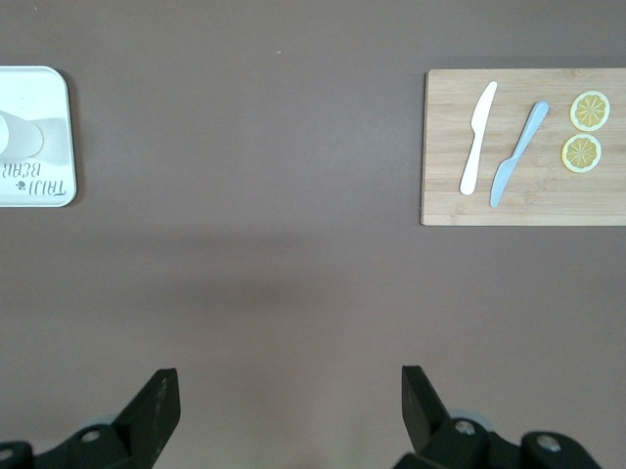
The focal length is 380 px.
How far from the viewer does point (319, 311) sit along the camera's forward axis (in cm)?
63.7

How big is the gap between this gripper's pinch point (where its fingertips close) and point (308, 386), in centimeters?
53.1

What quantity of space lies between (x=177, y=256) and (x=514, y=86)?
1.946ft

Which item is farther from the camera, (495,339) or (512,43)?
(495,339)

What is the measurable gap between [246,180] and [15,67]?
1.318 ft

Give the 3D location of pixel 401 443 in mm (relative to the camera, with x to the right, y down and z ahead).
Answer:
(152, 367, 665)

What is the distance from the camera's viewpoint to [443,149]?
58.3 centimetres

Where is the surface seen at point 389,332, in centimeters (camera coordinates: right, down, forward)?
(12.5, 16.3, 63.8)

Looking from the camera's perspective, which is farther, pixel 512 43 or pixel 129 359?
pixel 129 359

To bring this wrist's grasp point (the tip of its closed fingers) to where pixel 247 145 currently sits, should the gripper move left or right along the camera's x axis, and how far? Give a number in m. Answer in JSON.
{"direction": "left", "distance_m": 0.097}

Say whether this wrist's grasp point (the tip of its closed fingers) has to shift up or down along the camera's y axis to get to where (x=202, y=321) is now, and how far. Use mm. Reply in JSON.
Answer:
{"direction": "down", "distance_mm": 87}

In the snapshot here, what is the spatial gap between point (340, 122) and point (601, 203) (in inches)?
16.85

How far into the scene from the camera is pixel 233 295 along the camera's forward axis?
0.637m

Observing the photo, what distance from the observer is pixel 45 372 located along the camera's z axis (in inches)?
26.11

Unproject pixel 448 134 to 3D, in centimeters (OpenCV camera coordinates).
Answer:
(20.4, -15.6, 57.9)

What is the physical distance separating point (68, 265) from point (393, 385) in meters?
0.591

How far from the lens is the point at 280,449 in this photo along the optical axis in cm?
67.3

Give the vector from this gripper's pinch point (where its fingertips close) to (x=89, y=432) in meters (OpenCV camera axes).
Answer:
(-0.052, -0.005, -0.060)

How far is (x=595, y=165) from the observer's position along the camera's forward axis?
579 millimetres

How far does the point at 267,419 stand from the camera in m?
0.665

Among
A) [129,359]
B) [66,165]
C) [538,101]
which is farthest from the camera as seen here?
[129,359]

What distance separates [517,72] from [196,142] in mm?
506

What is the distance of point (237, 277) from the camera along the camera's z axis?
0.632 m

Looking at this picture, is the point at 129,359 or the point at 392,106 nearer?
the point at 392,106

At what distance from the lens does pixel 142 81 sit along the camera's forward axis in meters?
0.594

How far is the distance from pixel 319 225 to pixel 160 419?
0.497m

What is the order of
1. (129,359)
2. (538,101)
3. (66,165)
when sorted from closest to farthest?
(538,101)
(66,165)
(129,359)
